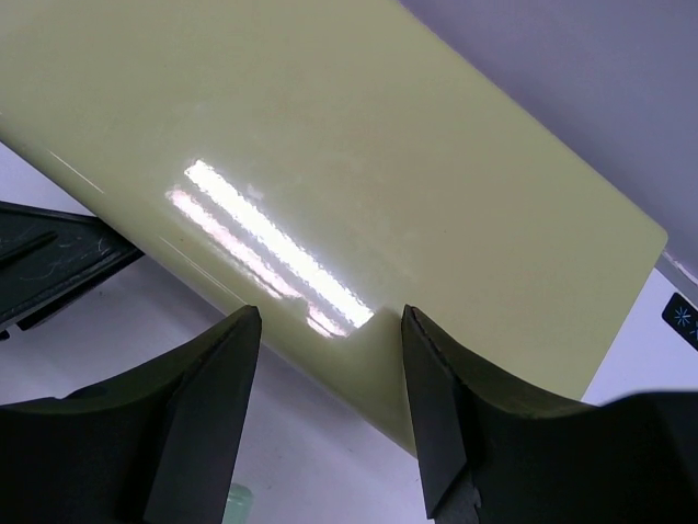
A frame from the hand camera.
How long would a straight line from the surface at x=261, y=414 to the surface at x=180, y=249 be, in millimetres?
about 228 mm
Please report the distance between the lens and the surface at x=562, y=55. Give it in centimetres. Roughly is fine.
about 36 cm
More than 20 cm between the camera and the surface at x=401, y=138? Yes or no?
no
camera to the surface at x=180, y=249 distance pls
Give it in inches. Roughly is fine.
about 6 in
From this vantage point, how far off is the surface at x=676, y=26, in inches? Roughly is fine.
about 12 in
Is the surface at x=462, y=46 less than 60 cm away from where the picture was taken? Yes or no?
yes
